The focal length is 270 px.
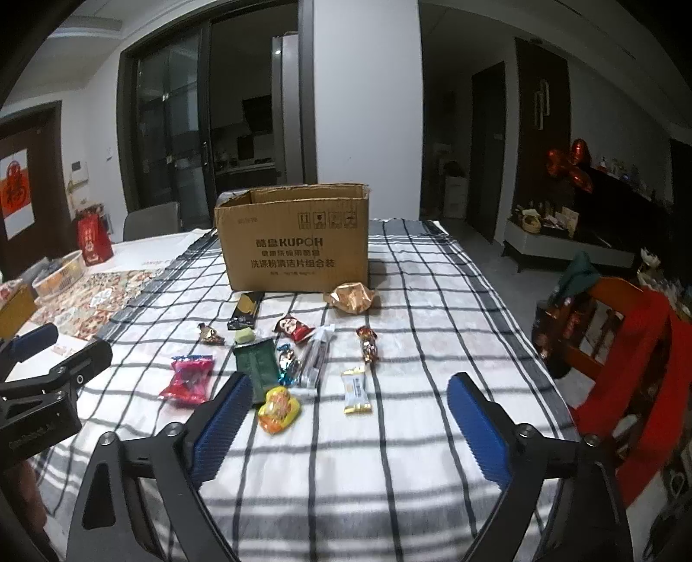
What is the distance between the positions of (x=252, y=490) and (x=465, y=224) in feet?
11.908

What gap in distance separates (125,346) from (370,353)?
383 millimetres

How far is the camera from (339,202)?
1.121 feet

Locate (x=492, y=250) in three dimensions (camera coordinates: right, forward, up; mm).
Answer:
(1479, 2465, 487)

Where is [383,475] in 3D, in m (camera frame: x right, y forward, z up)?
(0.028, 0.184, -0.147)

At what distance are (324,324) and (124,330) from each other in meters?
0.363

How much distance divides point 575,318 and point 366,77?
1.458 metres

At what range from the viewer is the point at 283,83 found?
1.241 meters

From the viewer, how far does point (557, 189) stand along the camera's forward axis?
1.863 metres

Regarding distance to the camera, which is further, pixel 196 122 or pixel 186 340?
pixel 196 122

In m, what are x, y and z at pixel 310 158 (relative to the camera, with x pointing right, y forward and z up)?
(-0.222, 1.355, 0.793)

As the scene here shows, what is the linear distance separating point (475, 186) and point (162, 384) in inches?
140.22

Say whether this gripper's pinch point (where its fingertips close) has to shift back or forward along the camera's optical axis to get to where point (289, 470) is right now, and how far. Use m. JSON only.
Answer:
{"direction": "forward", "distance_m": 0.059}

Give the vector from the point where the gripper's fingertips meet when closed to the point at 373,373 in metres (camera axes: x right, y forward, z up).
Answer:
(0.024, 0.157, -0.047)

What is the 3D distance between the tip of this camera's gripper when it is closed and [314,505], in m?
0.134

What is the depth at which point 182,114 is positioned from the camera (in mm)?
1229

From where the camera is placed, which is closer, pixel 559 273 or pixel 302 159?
pixel 302 159

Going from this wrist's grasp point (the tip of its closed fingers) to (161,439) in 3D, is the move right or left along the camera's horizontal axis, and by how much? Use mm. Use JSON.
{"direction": "left", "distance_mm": 58}

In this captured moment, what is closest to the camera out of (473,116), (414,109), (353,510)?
(353,510)

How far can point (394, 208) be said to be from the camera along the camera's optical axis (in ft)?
4.925

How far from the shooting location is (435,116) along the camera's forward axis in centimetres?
292.6

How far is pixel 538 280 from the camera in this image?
6.370 feet

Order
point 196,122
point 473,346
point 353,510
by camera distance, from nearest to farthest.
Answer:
point 353,510 → point 473,346 → point 196,122

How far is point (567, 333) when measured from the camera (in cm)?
43.2

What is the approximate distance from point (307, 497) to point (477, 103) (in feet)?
12.369

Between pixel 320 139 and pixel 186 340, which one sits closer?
pixel 186 340

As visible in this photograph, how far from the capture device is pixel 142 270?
55.9 cm
